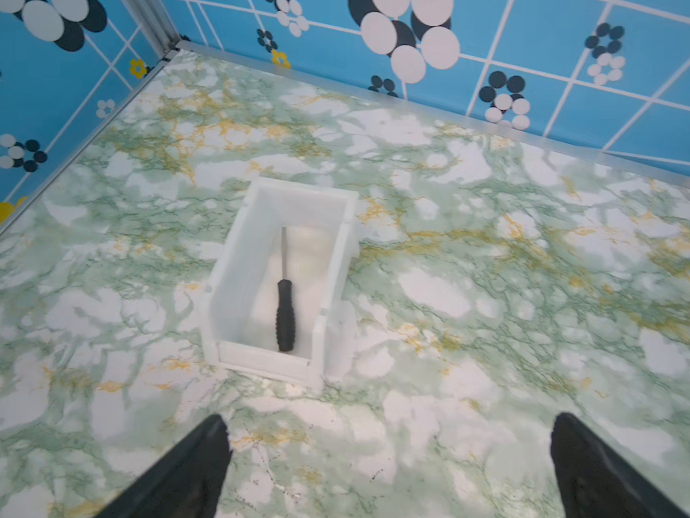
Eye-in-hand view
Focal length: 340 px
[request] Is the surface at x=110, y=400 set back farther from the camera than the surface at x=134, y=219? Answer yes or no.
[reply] No
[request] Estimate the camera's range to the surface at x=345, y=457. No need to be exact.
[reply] 33cm
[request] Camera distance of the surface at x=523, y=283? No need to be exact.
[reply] 37cm
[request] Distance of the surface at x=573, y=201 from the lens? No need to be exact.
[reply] 40cm
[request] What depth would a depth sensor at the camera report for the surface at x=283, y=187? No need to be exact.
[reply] 37cm
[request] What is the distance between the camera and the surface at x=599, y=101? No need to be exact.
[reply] 39cm
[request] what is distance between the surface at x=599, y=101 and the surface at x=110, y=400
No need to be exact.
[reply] 66cm
